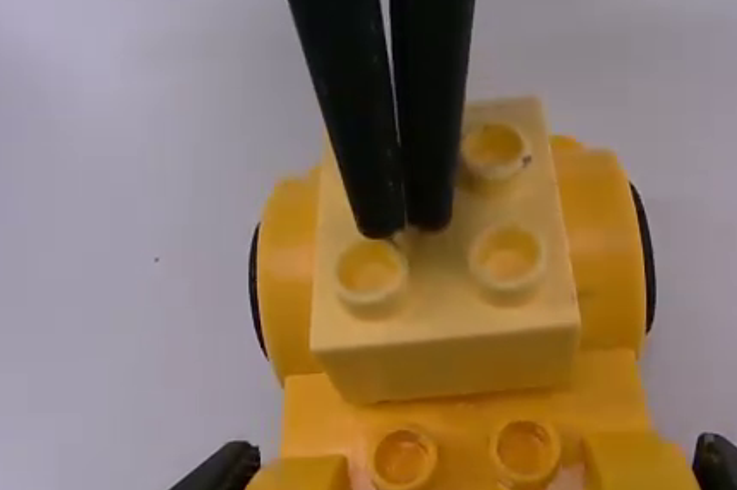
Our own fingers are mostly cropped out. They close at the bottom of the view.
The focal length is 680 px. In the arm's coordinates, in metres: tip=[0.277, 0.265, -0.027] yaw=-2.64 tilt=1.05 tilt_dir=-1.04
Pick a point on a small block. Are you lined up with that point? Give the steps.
Small block: pixel (446, 362)
Going straight down, the gripper lands at: (473, 478)
Offset right in the picture ≈ -0.001 m
Offset up in the picture ≈ 0.008 m
Picture right, in the arm's axes = (cos(yaw), sin(yaw)) = (cos(-2.64), sin(-2.64)) = (-0.877, -0.481)
Picture up, in the arm's axes = (-sin(yaw), cos(yaw)) = (0.481, -0.877)
Move = offset right × picture right + offset up × picture up = -0.001 × (-0.877, -0.481) + 0.008 × (0.481, -0.877) = (0.005, -0.007) m
Goal = tip + move = (0.277, 0.265) + (0.005, -0.007) = (0.282, 0.258) m
Distance to move = √(0.005² + (-0.007)²) = 0.009 m
Lined up (within 0.02 m)? 0.009 < 0.02, so yes
